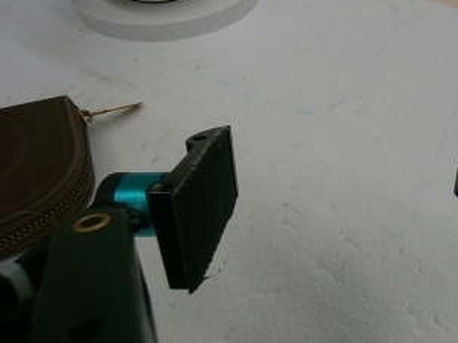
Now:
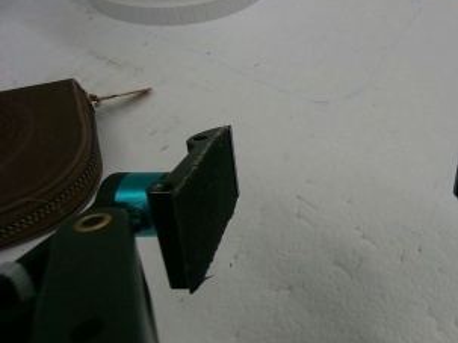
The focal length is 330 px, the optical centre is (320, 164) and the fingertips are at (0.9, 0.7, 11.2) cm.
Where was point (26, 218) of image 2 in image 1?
[21, 230]
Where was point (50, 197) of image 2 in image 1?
[45, 209]
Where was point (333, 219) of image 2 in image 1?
[317, 224]
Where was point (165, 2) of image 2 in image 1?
[155, 19]
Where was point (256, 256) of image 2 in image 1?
[243, 261]
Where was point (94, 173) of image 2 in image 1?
[87, 185]
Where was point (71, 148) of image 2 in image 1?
[65, 162]
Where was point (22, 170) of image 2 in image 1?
[17, 184]
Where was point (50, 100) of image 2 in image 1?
[43, 116]
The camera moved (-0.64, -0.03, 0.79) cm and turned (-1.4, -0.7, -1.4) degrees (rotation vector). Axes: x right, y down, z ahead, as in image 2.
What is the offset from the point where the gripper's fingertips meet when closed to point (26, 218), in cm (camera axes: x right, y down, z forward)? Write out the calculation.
Match in image 1: (21, 230)
Lens distortion: small
Without the rotation = (21, 230) rotated by (1.4, 0.7, 1.4) degrees = (28, 214)
Shift in y = 214 − 218 = -4 px, too small to triangulate
Depth ≈ 14.2 cm
Right of the camera ≈ -12.8 cm
Down from the camera ≈ 2.4 cm
From the fingertips = (right, down, depth) − fingertips = (-12.8, 2.4, 14.2) − (0.9, 0.7, 11.2) = (-13.7, 1.7, 3.0) cm
Is that point where the fingertips would close? no
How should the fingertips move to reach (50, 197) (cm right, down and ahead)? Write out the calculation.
Match in image 1: (45, 209)
Lens distortion: small
Without the rotation = (45, 209) rotated by (1.4, 0.7, 1.4) degrees = (52, 194)
Shift in y = 194 − 197 = -3 px, too small to triangulate
Depth ≈ 14.4 cm
Right of the camera = (x − centre x) × depth / focal length = (50 − 320) × 14.4 / 330 = -11.8 cm
Down from the camera = (y − centre y) × depth / focal length = (197 − 164) × 14.4 / 330 = 1.4 cm
From the fingertips = (right, down, depth) − fingertips = (-11.8, 1.4, 14.4) − (0.9, 0.7, 11.2) = (-12.7, 0.7, 3.2) cm
Is that point where the fingertips would close? no
